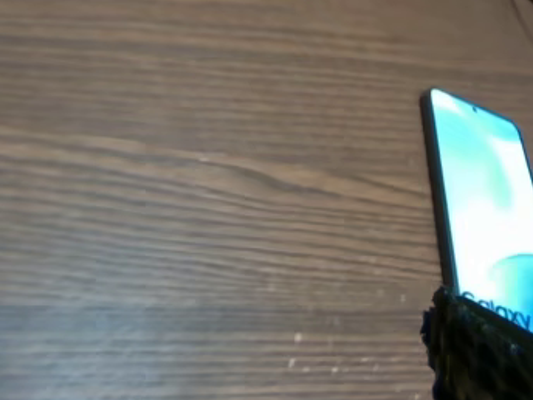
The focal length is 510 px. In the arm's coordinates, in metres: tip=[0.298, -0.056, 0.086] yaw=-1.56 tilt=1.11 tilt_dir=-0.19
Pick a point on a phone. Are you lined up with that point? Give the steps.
Phone: pixel (493, 237)
Where the gripper would land if it went straight down: (86, 392)
Offset right in the picture ≈ 0.211 m
Offset up in the picture ≈ 0.087 m
Picture right, in the arm's axes = (cos(yaw), sin(yaw)) = (cos(-1.56), sin(-1.56)) = (0.011, -1.000)
Picture up, in the arm's axes = (-sin(yaw), cos(yaw)) = (1.000, 0.011)
Move = offset right × picture right + offset up × picture up = 0.211 × (0.011, -1.000) + 0.087 × (1.000, 0.011) = (0.089, -0.210) m
Goal = tip + move = (0.298, -0.056) + (0.089, -0.210) = (0.387, -0.266) m
Distance to move = √(0.089² + (-0.210)²) = 0.228 m
Lined up (within 0.02 m)? 0.228 ≥ 0.02, so no
